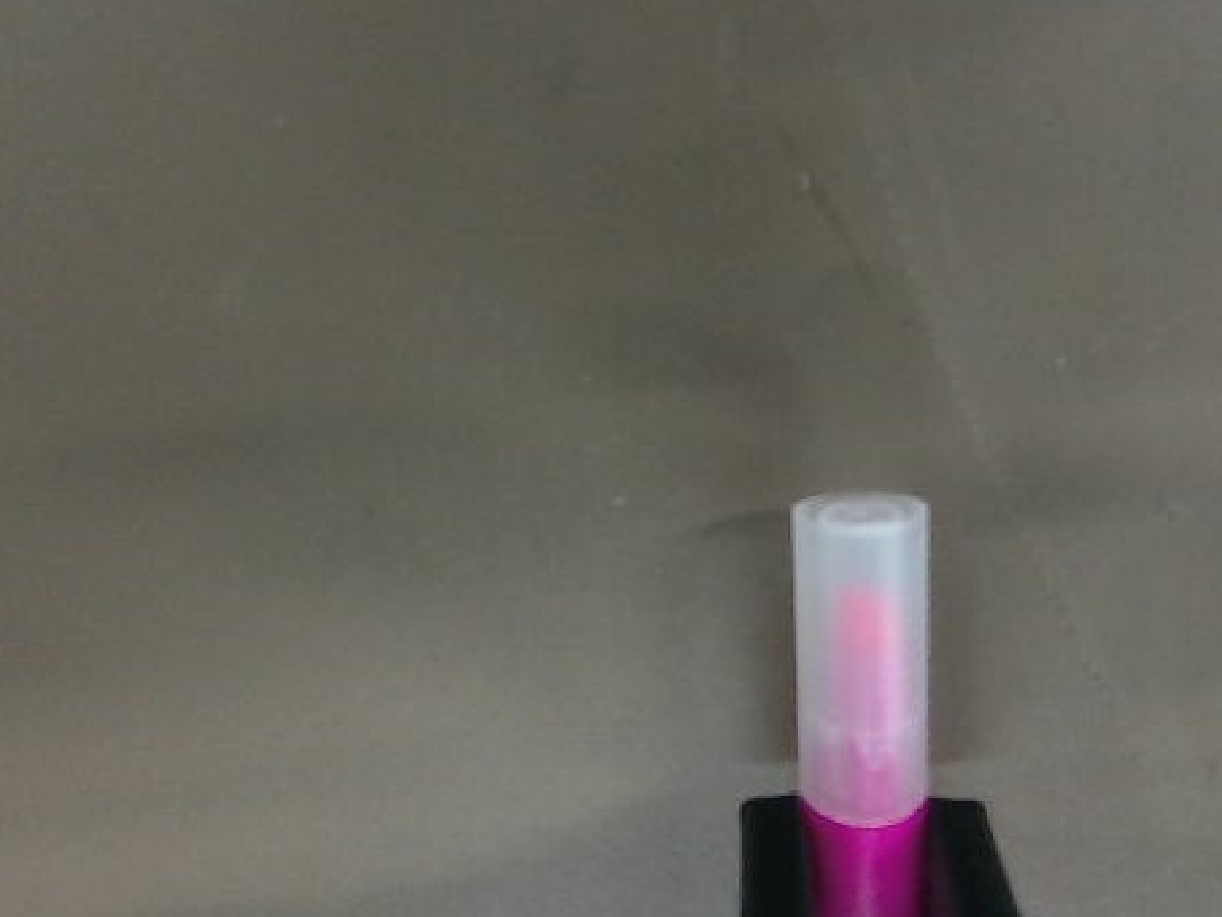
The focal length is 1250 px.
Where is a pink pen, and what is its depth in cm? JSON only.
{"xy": [856, 543], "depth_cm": 14.1}
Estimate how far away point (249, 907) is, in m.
0.171
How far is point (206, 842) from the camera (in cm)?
16.9
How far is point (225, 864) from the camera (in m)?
0.170
